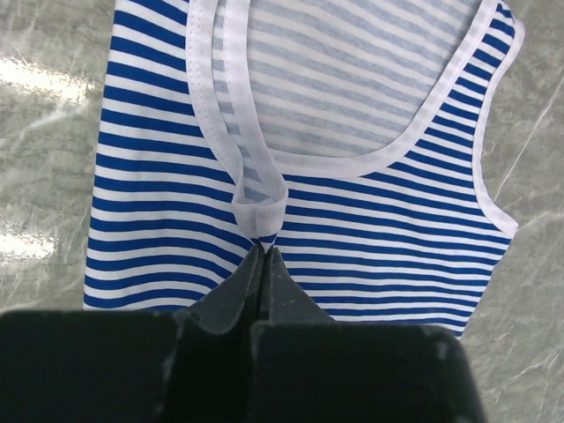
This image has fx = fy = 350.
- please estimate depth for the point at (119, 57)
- The depth is 14.9 cm.
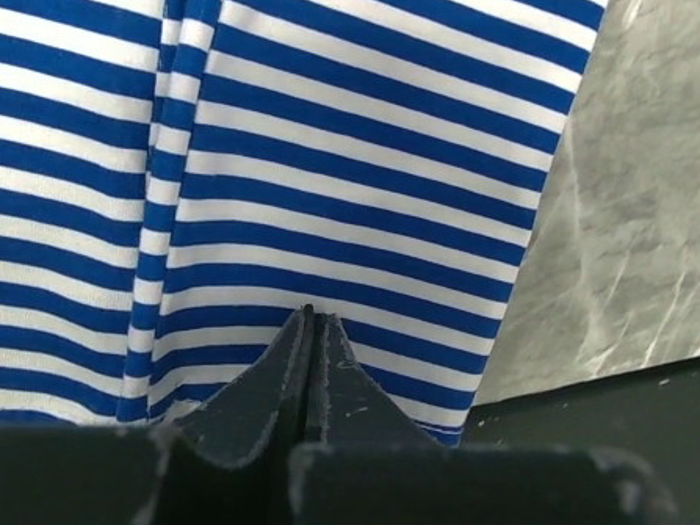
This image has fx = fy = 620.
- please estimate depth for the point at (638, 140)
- The depth is 16.3 cm.
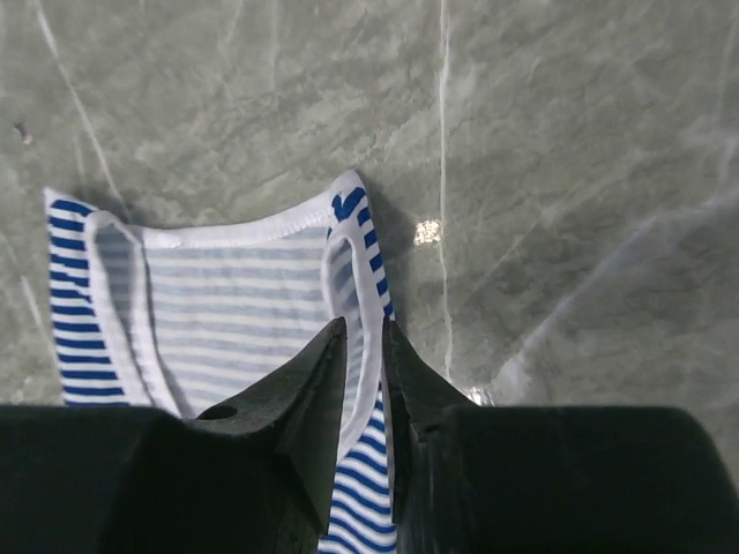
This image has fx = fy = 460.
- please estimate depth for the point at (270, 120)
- The depth is 20.5 cm.
